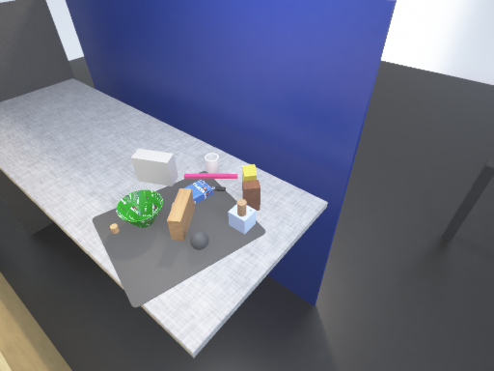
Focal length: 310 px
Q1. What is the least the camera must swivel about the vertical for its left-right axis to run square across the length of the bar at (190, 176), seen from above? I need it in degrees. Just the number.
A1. 89

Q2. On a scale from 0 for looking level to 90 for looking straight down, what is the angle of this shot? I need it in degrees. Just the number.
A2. 41

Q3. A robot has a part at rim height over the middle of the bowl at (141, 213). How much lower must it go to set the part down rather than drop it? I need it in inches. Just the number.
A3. 2.9

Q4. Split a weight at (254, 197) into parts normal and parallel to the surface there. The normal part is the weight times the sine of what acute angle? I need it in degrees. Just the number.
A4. 0

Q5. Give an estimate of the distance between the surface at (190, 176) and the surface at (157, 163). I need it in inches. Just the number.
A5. 5.5

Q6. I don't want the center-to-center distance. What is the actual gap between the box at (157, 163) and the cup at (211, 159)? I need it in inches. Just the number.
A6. 4.4

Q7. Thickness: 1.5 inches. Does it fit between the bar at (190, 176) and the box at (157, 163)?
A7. no

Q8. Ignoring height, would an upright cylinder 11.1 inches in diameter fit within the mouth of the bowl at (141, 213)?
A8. no

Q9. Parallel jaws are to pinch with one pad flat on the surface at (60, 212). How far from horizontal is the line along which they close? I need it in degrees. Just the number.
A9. 90

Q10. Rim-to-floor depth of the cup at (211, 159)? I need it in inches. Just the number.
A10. 2.1

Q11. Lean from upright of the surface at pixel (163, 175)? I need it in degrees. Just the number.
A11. 0

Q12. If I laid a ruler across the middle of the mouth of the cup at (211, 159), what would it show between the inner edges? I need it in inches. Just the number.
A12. 1.8

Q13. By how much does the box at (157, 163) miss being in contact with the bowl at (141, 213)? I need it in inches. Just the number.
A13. 4.3

